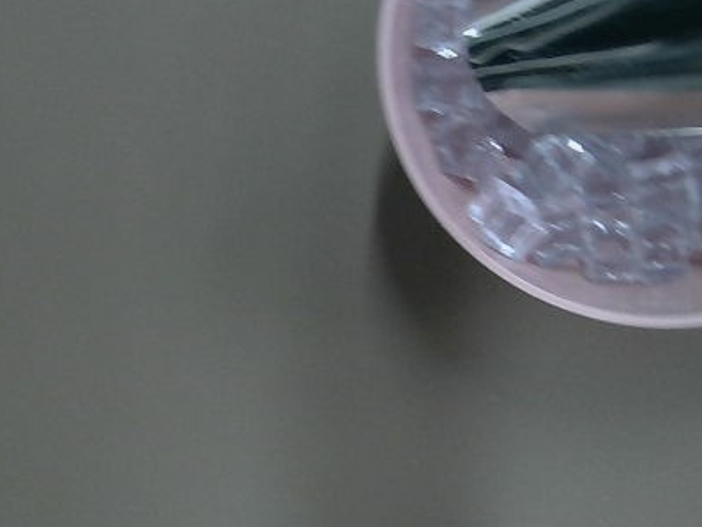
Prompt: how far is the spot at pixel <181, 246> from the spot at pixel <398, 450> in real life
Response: The distance from the spot at pixel <398, 450> to the spot at pixel <181, 246> is 0.149 meters.

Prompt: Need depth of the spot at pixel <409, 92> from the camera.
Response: From the viewpoint of this photo, the spot at pixel <409, 92> is 0.335 meters away.

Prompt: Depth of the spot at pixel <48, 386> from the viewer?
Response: The spot at pixel <48, 386> lies at roughly 0.428 meters from the camera.

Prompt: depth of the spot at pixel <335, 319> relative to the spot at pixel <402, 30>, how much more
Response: The depth offset of the spot at pixel <335, 319> relative to the spot at pixel <402, 30> is 0.077 meters.

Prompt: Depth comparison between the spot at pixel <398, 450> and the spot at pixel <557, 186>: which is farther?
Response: Between the spot at pixel <398, 450> and the spot at pixel <557, 186>, the object deeper in the scene is the spot at pixel <398, 450>.

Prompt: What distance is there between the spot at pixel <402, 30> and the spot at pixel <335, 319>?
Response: A string stretched from the spot at pixel <402, 30> to the spot at pixel <335, 319> would measure 0.147 meters.

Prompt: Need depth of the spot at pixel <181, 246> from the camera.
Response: The spot at pixel <181, 246> lies at roughly 0.419 meters from the camera.

